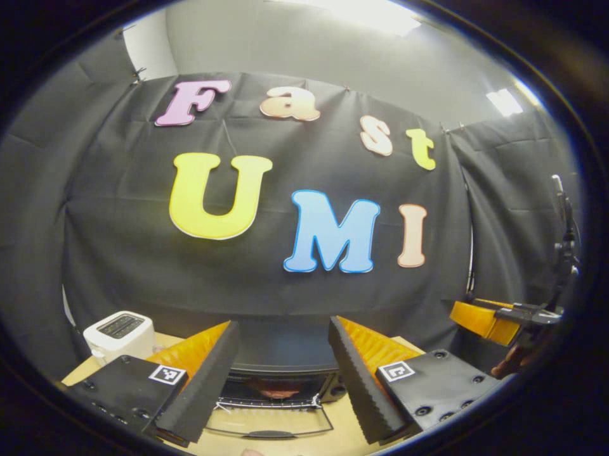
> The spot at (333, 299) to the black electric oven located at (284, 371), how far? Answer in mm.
433mm.
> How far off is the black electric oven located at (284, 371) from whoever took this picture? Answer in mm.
297mm.
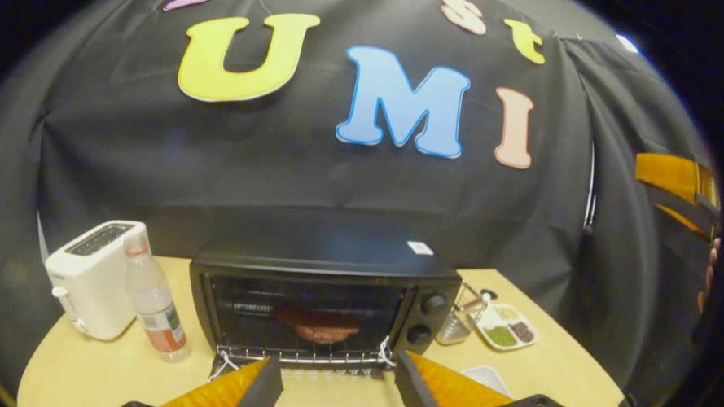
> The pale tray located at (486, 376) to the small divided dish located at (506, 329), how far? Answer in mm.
182mm.
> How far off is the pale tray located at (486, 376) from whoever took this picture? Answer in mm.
309mm.
